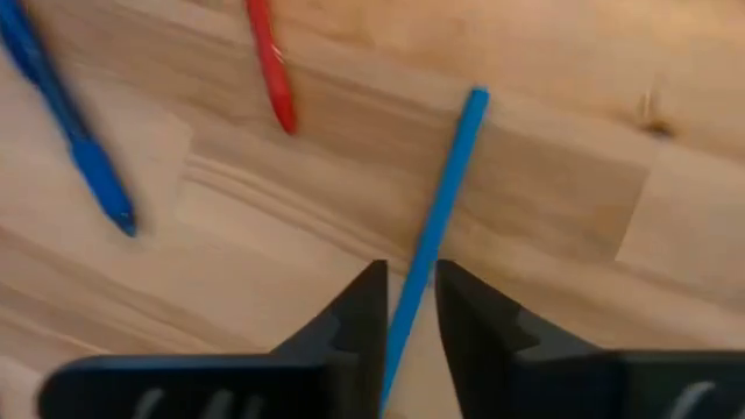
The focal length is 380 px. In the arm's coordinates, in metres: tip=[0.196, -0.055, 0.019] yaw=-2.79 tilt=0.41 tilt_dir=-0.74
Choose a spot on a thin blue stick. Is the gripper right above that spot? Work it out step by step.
Thin blue stick: pixel (448, 185)
Spot straight below the gripper: (426, 258)
Gap right in the picture ≈ 0.008 m
Gap up in the picture ≈ 0.028 m
Picture right, in the arm's axes = (cos(yaw), sin(yaw)) = (cos(-2.79), sin(-2.79)) = (-0.939, -0.344)
Picture up, in the arm's axes = (-sin(yaw), cos(yaw)) = (0.344, -0.939)
Move = gap right · picture right + gap up · picture up = 0.008 · (-0.939, -0.344) + 0.028 · (0.344, -0.939) = (0.002, -0.029) m
Goal = tip + move = (0.196, -0.055) + (0.002, -0.029) = (0.198, -0.084) m
Distance to move = √(0.002² + (-0.029)²) = 0.029 m
Lined up (within 0.02 m)? 0.029 ≥ 0.02, so no
